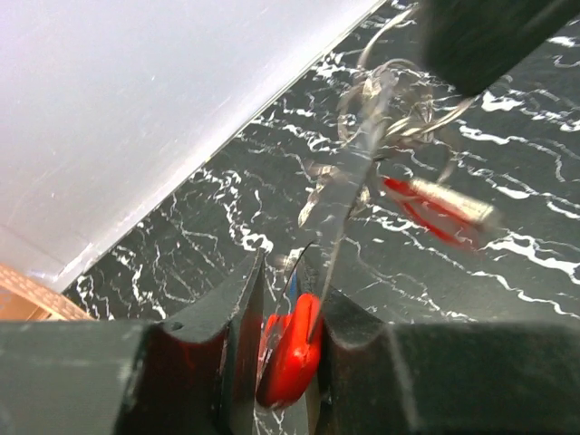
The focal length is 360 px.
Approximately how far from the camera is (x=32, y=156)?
412 mm

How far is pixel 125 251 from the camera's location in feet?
1.556

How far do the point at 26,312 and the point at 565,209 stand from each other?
0.588 m

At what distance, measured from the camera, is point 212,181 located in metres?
0.496

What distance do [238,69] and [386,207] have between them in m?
0.321

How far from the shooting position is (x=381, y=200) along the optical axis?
38.0 cm

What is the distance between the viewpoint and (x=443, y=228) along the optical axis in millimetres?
336

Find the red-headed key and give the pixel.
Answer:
(439, 210)

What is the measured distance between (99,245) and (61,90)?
0.206 meters

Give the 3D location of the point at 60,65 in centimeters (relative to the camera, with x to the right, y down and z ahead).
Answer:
(-25.0, -17.3, 39.3)

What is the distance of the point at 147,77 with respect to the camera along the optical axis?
45.8 centimetres

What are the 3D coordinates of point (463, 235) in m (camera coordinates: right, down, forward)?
(0.166, 0.014, 0.325)

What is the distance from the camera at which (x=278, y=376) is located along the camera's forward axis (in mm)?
86

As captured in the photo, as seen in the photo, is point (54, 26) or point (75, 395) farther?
point (54, 26)

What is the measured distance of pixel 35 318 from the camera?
433mm

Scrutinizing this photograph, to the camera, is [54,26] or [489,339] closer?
[489,339]

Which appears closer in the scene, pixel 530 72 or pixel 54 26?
pixel 54 26

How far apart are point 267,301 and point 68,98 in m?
0.330
